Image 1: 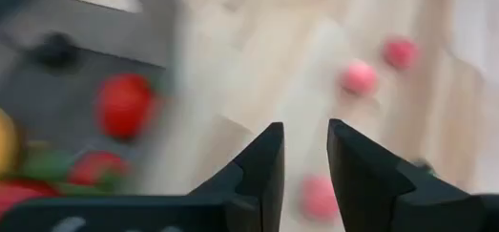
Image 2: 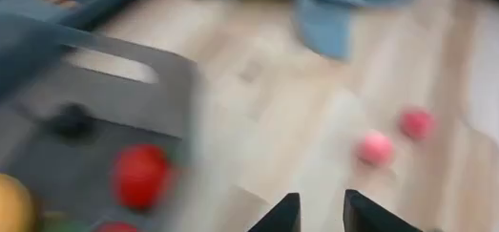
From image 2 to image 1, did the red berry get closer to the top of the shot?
yes
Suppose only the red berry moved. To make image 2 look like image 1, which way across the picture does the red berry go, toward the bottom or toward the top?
toward the top
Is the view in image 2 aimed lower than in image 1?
no
